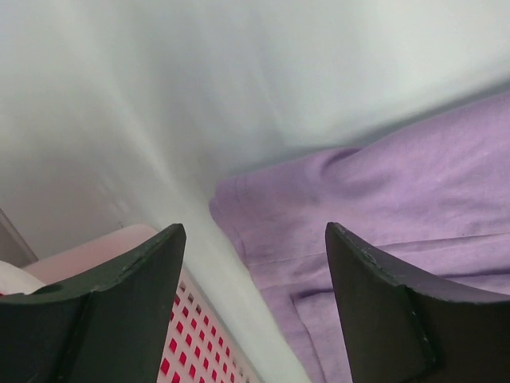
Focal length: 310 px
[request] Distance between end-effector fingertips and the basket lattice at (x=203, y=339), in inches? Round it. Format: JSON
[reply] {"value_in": 4}
